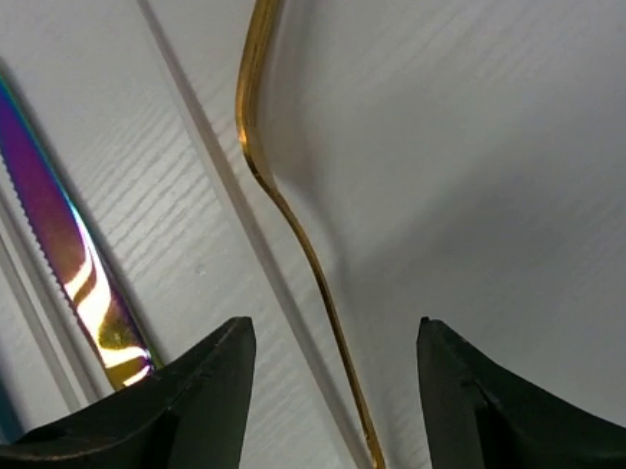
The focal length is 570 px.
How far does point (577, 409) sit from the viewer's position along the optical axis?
0.083 metres

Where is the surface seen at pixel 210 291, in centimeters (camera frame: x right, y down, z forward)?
(-3.3, 1.8, 18.3)

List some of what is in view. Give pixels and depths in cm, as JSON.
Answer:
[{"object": "thin white stick", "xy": [183, 97], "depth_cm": 17.1}, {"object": "gold fork", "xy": [248, 94], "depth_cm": 16.6}]

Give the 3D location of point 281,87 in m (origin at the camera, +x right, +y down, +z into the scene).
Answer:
(-0.009, -0.043, 0.167)

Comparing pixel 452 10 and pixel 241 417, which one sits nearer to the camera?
pixel 241 417

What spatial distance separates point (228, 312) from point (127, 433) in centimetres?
11.0

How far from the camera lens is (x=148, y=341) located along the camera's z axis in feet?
0.623

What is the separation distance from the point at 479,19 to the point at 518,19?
1.0cm

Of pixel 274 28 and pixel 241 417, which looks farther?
pixel 274 28

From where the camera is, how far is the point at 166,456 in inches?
3.07

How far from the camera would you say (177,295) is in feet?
0.607

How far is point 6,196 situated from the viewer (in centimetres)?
19.0

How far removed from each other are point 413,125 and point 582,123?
4.6cm

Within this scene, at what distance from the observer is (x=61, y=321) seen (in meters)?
0.194

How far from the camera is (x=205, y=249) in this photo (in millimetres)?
180

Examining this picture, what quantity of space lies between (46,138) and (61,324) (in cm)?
6.2

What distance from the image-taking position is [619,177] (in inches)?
6.10

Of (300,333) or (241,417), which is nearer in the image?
(241,417)
